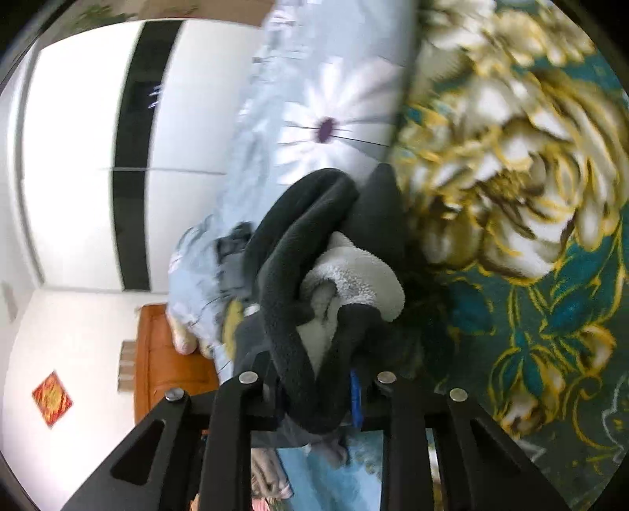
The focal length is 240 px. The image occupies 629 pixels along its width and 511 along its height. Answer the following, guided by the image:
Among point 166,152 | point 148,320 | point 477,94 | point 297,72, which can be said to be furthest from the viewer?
point 148,320

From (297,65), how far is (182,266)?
0.999 metres

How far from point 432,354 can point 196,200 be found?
166.7cm

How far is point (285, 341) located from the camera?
92 millimetres

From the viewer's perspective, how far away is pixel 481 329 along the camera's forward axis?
13.8 centimetres

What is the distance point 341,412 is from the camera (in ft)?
0.271

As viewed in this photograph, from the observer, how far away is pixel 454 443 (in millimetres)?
48

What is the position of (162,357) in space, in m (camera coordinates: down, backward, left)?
(0.549, -1.229, 0.949)

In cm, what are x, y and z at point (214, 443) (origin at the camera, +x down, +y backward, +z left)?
(4.6, -4.8, 2.6)

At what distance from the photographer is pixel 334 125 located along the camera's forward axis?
0.223 metres

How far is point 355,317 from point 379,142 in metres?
0.188

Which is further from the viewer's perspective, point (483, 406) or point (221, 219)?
point (221, 219)

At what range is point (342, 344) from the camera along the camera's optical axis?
0.097m

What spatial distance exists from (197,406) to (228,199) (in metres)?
1.043

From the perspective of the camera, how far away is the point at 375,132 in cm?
20.5

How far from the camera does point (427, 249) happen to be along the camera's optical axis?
18.7 centimetres

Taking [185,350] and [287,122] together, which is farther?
[185,350]

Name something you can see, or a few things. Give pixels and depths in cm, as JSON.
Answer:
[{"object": "wooden headboard", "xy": [169, 365], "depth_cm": 120.6}]
